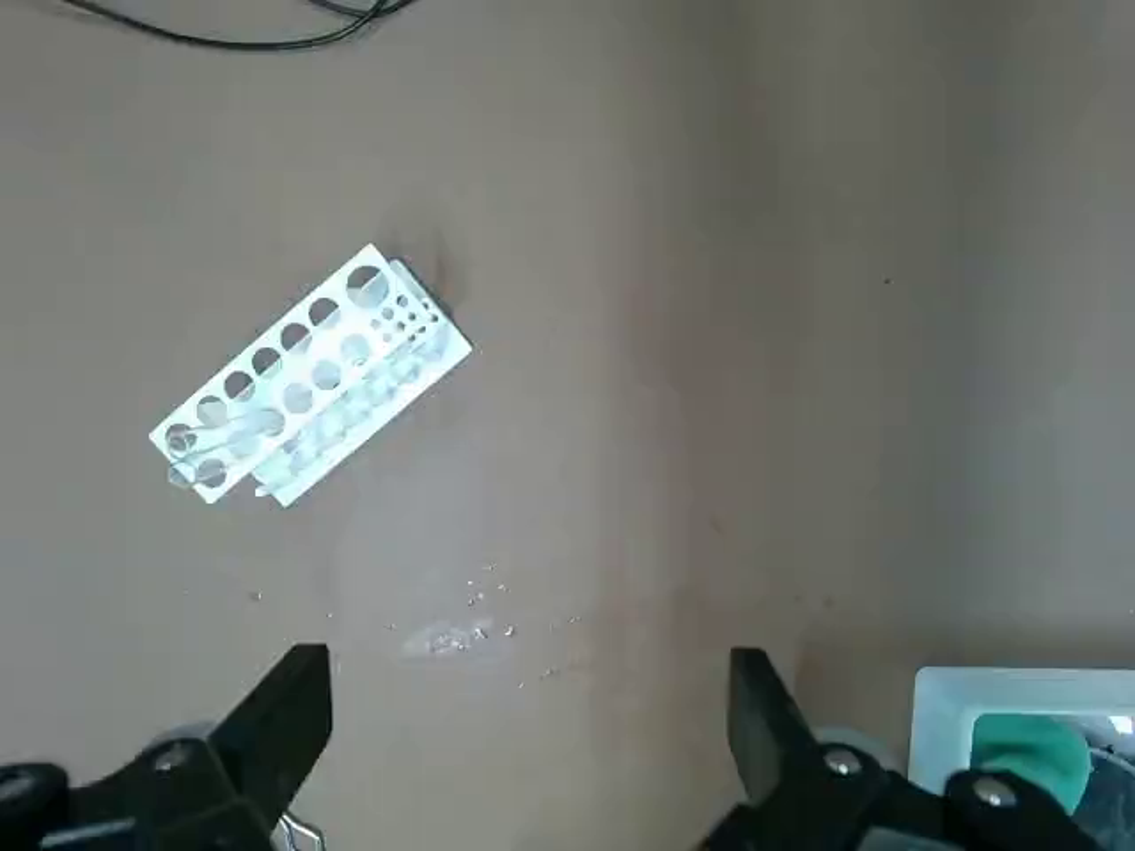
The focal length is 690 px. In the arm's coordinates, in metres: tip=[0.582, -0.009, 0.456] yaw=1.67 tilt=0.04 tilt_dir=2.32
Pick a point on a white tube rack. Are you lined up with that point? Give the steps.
White tube rack: at (313, 376)
Where the gripper would land: (553, 439)
Gap right in the image ≈ -0.175 m
Gap up in the image ≈ 0.060 m
Image right, in the arm's axes = (cos(yaw), sin(yaw)) = (cos(1.67), sin(1.67)) = (-0.099, 0.995)
Image up, in the arm's axes = (-sin(yaw), cos(yaw)) = (-0.995, -0.099)
Move = gap right × image right + gap up × image up = -0.175 × (-0.099, 0.995) + 0.060 × (-0.995, -0.099) = (-0.042, -0.180) m
Goal = tip + move = (0.582, -0.009) + (-0.042, -0.180) = (0.540, -0.189) m
Length of the move = √((-0.042)² + (-0.180)²) = 0.185 m
Lined up (within 0.02 m)? 0.185 ≥ 0.02, so no
